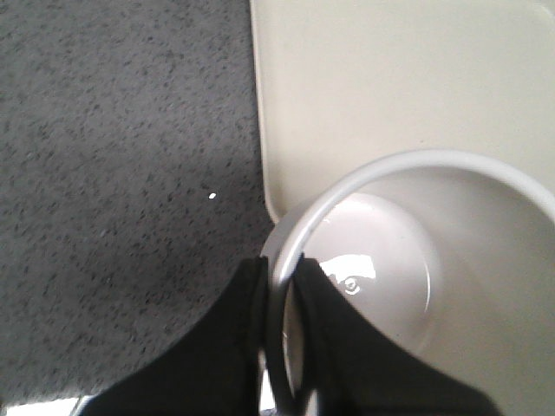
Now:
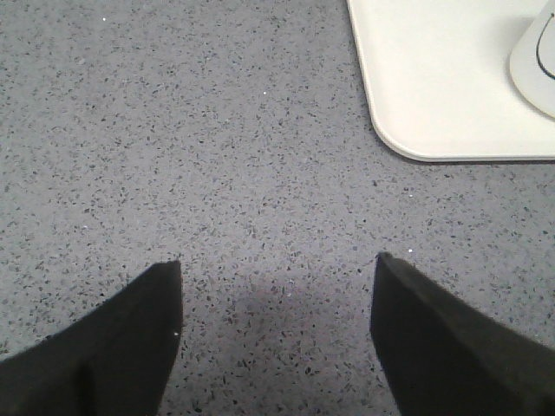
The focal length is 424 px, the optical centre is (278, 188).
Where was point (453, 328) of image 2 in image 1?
on the gripper
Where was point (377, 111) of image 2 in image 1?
[271, 183]
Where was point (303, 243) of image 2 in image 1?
hidden
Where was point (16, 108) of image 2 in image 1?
out of view
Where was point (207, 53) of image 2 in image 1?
[85, 109]
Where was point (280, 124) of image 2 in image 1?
[169, 201]
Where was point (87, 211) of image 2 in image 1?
out of view
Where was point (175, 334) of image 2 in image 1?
on the gripper
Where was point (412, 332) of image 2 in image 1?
on the gripper
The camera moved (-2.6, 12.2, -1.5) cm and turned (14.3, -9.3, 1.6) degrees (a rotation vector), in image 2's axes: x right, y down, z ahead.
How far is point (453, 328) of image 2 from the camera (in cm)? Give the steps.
In image 1: it moves with the camera, so can't triangulate
Depth ~ 7.9 cm
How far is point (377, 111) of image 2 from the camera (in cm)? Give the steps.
In image 1: (271, 183)
Lens distortion: small
With the camera's turn undone = (271, 183) rotated by (-14.3, 9.3, -1.6) degrees = (343, 291)
Disparity in y = 291 - 111 = 180 px
Pixels from centre = 291 - 188 = 103 px
Depth = (focal length * move down - pixels from centre * move ahead) / disparity = (424 * 12.2 - 103 * (-1.5)) / 180 = (5172.8 - (-154.5)) / 180 = 5327.3 / 180 = 29.6 cm
